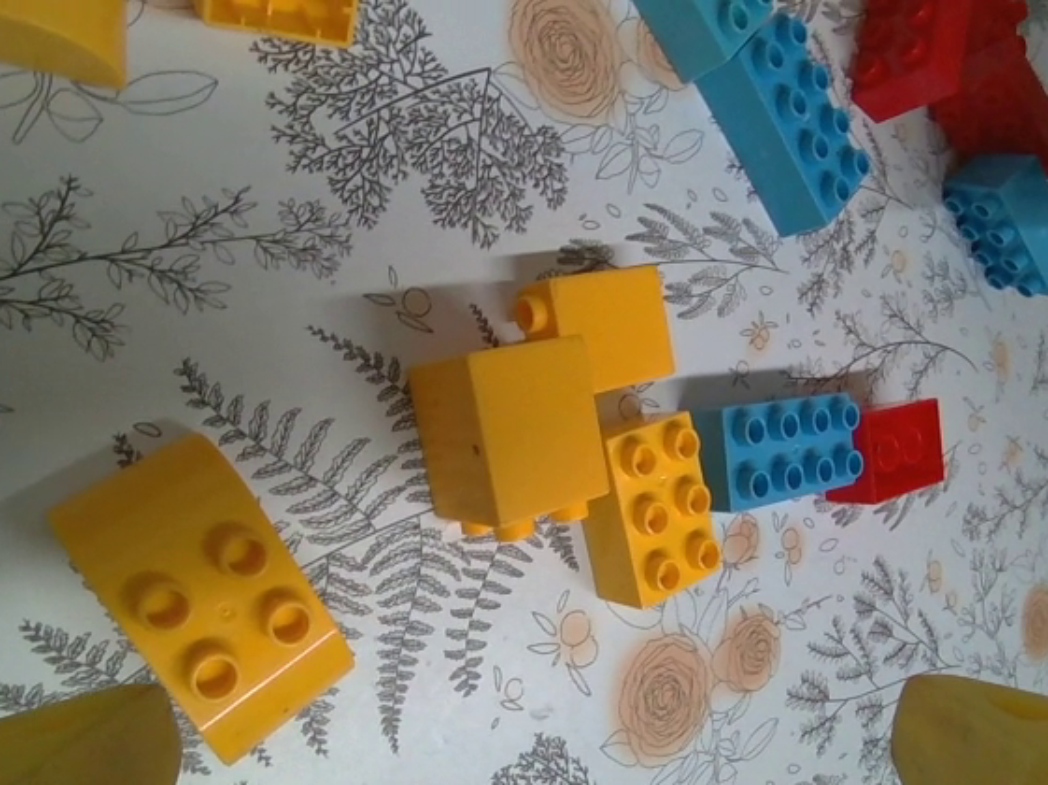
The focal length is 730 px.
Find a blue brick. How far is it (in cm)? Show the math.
Location: (772, 109)
Edges: (746, 47), (836, 215)
Apparent span = sqrt((836 - 746)^2 + (215 - 47)^2) = 191 px
True span ≈ 6.1 cm
Depth = focal length * true span / apparent span = 730 * 6.1 / 191 = 23.3 cm
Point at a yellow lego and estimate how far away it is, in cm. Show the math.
Location: (170, 539)
Edges: (120, 471), (296, 711)
Apparent span = sqrt((296 - 120)^2 + (711 - 471)^2) = 298 px
True span ≈ 5.9 cm
Depth = focal length * true span / apparent span = 730 * 5.9 / 298 = 14.5 cm
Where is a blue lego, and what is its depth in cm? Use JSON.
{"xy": [1000, 200], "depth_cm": 29.7}
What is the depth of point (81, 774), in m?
0.075
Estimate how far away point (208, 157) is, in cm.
15.5
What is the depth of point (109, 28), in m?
0.135
